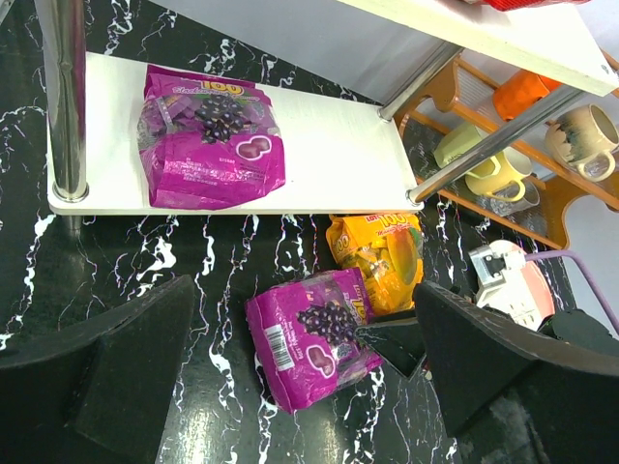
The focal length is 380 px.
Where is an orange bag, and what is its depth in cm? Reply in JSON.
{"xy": [381, 244], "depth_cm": 51.3}
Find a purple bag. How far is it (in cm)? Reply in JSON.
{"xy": [209, 140], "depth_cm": 36.8}
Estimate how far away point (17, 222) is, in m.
0.383
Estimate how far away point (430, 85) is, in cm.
61.5
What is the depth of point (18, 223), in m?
0.383
